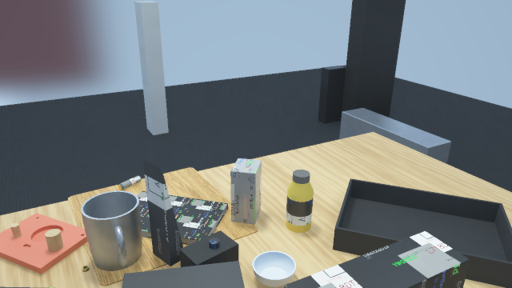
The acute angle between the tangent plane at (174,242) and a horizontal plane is 90 deg.
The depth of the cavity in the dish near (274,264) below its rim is 2.2 cm.
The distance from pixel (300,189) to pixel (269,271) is 14.9 cm.
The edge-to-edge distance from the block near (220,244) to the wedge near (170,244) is 1.0 cm.
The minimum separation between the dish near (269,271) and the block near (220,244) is 3.2 cm.
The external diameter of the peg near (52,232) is 2.2 cm.
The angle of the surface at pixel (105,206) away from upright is 1 deg.
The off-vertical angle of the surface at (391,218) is 90 deg.
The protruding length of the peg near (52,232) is 2.9 cm.
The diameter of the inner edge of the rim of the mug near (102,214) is 7.8 cm.
